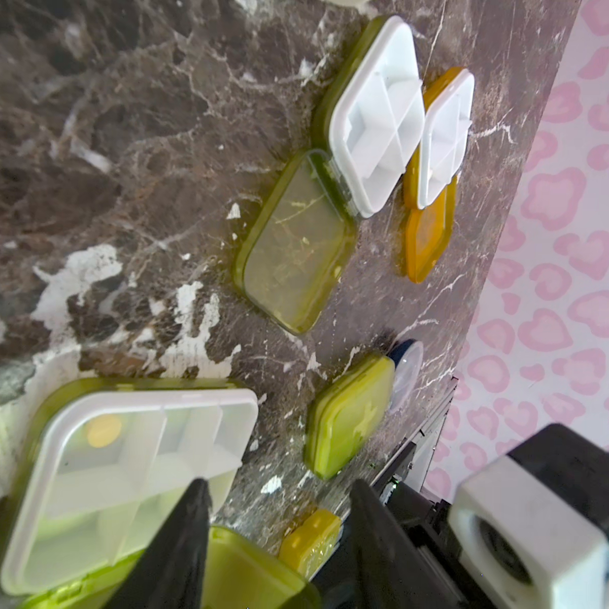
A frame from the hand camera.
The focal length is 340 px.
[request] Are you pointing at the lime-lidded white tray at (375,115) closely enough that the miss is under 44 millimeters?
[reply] No.
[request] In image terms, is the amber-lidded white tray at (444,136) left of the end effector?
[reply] No.
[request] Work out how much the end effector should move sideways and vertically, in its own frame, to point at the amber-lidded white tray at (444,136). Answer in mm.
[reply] Shift 106 millimeters to the right and 79 millimeters up.
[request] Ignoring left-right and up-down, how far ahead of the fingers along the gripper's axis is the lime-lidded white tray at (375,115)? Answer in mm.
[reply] Approximately 114 millimeters.
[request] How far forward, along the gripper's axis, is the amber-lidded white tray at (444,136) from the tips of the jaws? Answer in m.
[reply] 0.177 meters from the fingertips.
